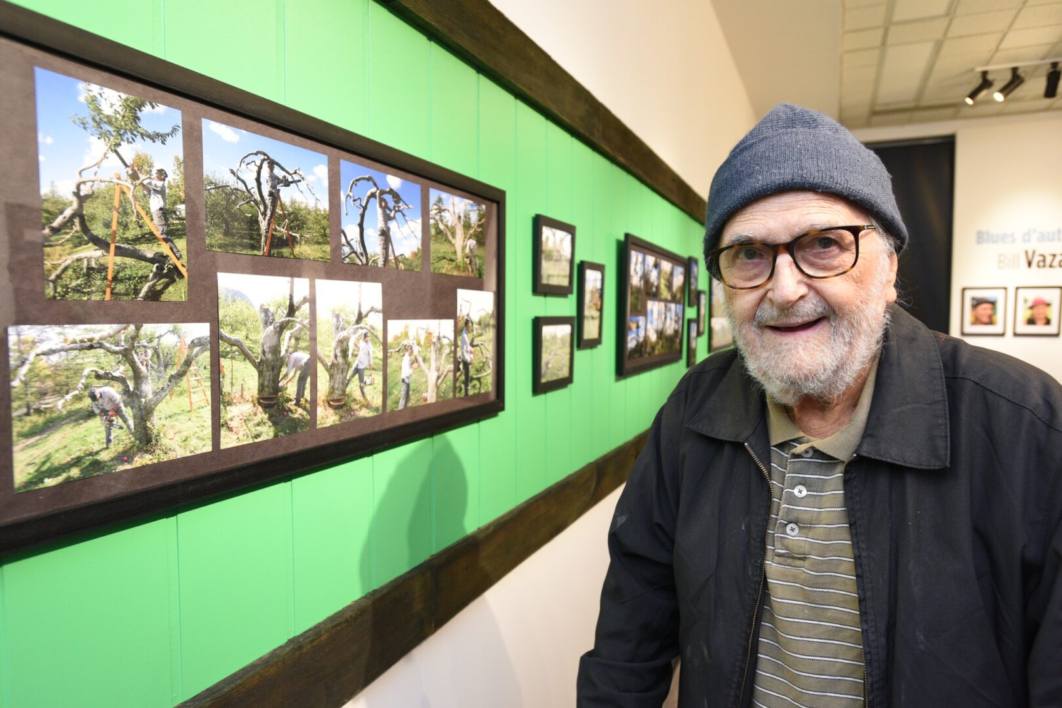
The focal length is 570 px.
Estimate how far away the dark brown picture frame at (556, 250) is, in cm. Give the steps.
Opposite edges: (553, 218), (552, 295)
True size ≈ 28.2 cm
Size in the image = √((553 - 552)² + (295 - 218)²) = 77 px
Depth = focal length · true size / size in the image = 570 · 28.2 / 77 = 208.8 cm
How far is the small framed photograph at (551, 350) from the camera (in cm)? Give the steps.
Opposite edges: (553, 316), (552, 391)
True size ≈ 29.3 cm
Size in the image = √((553 - 552)² + (391 - 316)²) = 75 px
Depth = focal length · true size / size in the image = 570 · 29.3 / 75 = 222.7 cm
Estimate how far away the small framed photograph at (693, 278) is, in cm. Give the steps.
Opposite edges: (693, 257), (692, 306)
True size ≈ 41.4 cm
Size in the image = √((693 - 692)² + (306 - 257)²) = 49 px
Depth = focal length · true size / size in the image = 570 · 41.4 / 49 = 481.6 cm
